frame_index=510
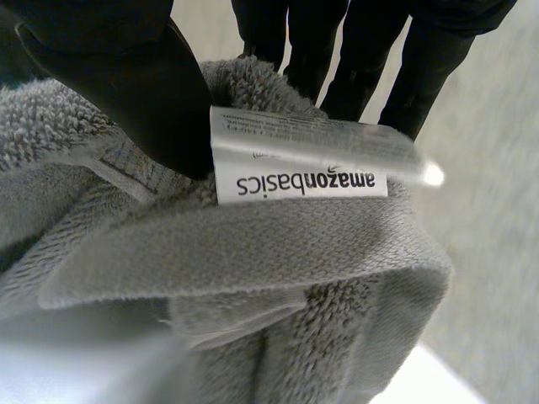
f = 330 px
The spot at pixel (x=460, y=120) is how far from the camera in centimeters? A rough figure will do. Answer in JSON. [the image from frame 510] {"result_cm": 56}
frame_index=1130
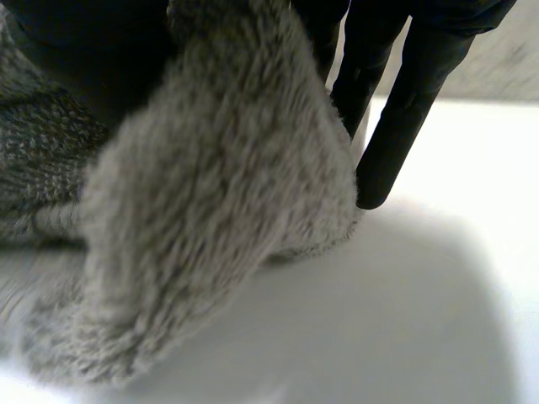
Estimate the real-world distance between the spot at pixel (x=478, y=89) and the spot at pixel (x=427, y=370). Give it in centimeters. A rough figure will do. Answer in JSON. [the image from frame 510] {"result_cm": 48}
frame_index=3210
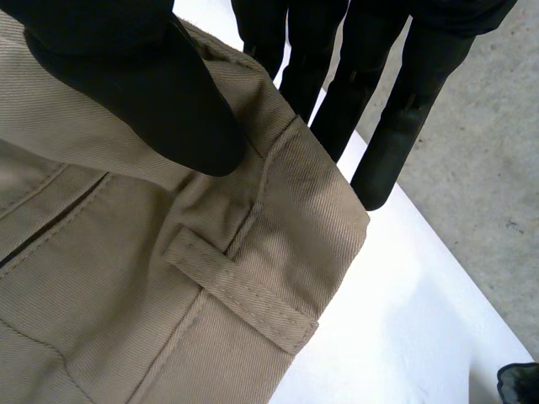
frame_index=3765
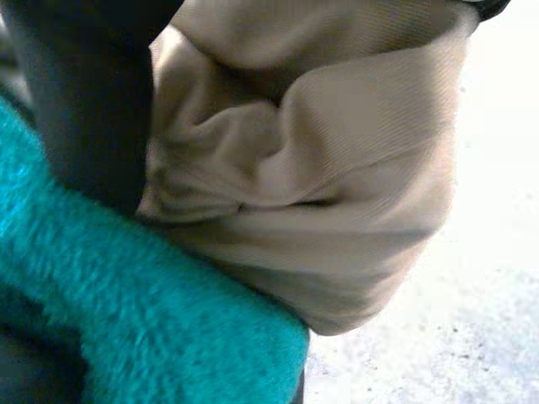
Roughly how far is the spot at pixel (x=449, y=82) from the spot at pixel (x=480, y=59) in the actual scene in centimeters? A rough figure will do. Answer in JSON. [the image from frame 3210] {"result_cm": 5}
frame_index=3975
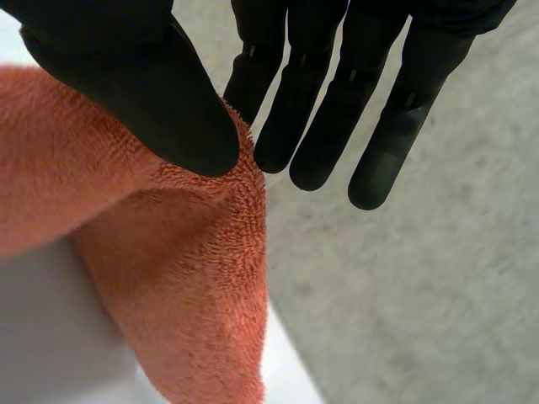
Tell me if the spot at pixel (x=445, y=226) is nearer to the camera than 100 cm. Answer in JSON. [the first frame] {"result": true}
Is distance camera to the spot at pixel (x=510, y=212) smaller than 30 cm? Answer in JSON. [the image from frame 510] {"result": false}
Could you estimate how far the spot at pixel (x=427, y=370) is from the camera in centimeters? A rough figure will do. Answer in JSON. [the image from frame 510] {"result_cm": 56}
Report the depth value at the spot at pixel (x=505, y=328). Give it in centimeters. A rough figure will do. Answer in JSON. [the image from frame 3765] {"result_cm": 49}
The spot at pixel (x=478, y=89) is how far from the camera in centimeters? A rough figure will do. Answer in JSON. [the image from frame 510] {"result_cm": 54}
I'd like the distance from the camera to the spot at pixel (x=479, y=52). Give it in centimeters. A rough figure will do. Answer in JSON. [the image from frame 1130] {"result_cm": 53}
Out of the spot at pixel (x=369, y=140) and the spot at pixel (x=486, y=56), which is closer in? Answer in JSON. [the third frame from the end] {"result": "spot at pixel (x=486, y=56)"}
